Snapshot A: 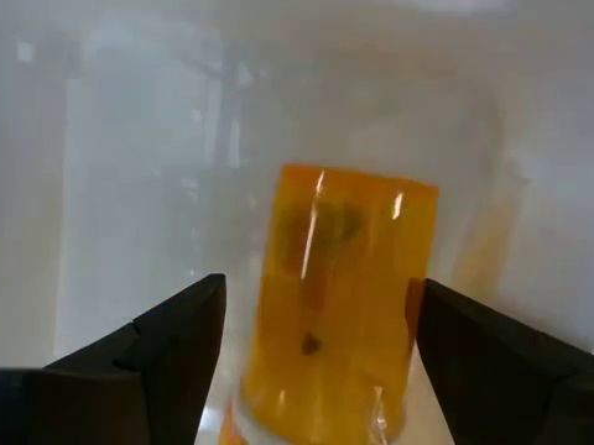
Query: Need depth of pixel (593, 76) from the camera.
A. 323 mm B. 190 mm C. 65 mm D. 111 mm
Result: D. 111 mm
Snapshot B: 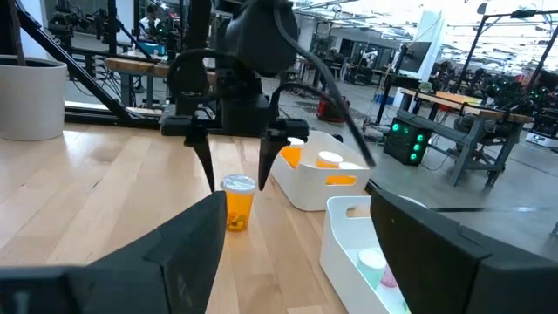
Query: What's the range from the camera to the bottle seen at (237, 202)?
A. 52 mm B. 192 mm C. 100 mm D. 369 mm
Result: D. 369 mm
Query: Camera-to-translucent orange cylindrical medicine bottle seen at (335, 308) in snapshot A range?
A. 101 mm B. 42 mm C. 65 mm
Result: A. 101 mm
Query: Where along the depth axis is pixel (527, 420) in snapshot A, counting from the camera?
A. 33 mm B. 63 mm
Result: B. 63 mm
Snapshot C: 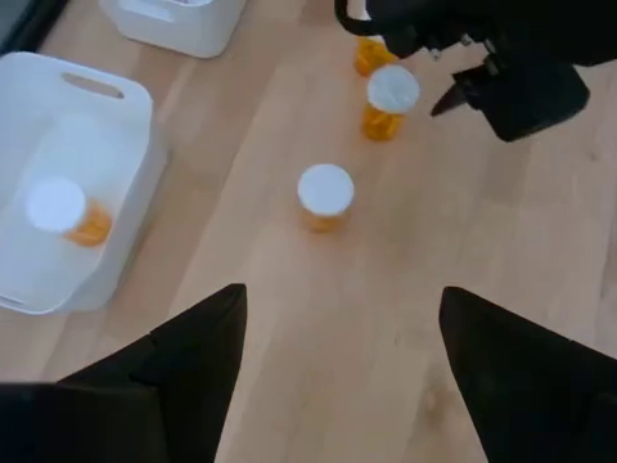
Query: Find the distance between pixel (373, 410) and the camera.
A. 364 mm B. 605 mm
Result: A. 364 mm
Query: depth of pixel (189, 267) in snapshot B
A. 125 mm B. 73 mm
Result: B. 73 mm
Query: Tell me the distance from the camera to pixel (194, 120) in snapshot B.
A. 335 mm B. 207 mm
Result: A. 335 mm
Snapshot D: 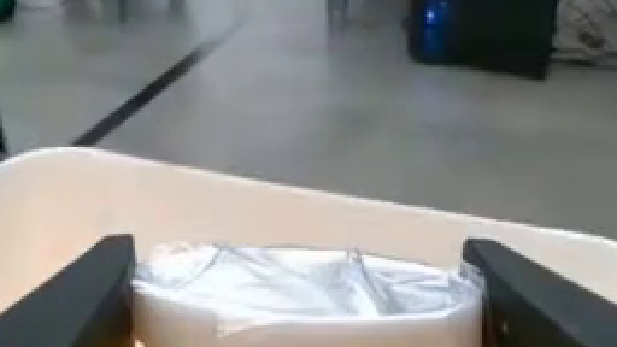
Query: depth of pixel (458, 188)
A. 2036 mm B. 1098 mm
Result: A. 2036 mm
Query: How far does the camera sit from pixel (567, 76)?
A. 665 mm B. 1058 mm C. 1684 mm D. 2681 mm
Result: D. 2681 mm
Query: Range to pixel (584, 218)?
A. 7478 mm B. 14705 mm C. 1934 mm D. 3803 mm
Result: C. 1934 mm
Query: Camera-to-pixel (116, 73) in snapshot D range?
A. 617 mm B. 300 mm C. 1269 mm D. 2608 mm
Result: D. 2608 mm
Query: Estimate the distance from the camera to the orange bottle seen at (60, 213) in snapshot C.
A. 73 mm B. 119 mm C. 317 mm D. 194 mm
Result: C. 317 mm
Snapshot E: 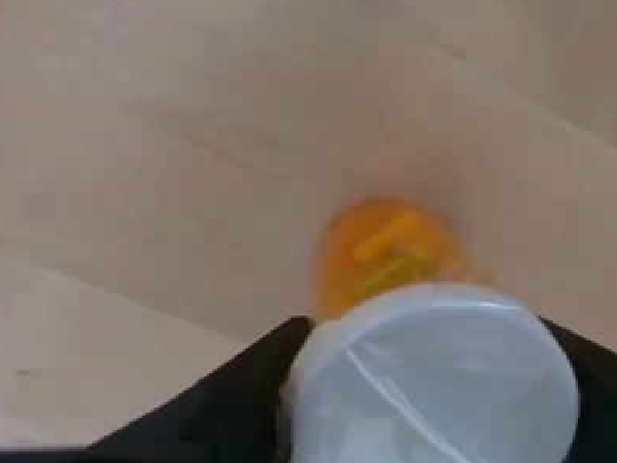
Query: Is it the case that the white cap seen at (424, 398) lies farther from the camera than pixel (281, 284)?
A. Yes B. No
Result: B. No
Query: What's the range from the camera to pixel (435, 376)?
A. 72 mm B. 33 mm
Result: A. 72 mm
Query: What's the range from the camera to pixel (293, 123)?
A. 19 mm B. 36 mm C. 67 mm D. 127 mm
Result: D. 127 mm
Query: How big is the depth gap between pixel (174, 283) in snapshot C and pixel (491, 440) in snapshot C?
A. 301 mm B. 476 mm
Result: A. 301 mm
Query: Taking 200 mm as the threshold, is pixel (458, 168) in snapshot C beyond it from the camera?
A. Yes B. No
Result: A. Yes
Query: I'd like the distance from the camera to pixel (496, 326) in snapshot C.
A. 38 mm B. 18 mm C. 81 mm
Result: C. 81 mm
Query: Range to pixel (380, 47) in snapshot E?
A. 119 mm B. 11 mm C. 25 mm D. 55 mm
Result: A. 119 mm
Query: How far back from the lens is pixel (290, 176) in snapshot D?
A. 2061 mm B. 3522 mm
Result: A. 2061 mm
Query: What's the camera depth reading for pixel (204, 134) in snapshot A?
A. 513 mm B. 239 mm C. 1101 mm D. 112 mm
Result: D. 112 mm
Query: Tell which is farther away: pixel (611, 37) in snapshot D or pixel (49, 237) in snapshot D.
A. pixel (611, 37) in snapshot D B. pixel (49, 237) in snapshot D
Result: A. pixel (611, 37) in snapshot D
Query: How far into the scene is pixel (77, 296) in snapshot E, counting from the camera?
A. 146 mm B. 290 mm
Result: A. 146 mm
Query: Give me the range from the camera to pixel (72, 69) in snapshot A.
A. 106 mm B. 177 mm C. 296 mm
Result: A. 106 mm
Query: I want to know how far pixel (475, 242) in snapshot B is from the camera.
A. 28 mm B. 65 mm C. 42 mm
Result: B. 65 mm
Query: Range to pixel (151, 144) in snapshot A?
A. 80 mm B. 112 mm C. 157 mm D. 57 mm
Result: B. 112 mm
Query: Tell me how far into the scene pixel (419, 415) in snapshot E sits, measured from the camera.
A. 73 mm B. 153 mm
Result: A. 73 mm
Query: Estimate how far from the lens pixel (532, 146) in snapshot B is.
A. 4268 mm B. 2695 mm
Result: A. 4268 mm
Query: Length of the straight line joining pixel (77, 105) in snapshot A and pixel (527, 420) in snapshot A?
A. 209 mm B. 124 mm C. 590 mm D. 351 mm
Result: B. 124 mm
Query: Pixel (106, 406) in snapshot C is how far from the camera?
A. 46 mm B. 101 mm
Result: A. 46 mm
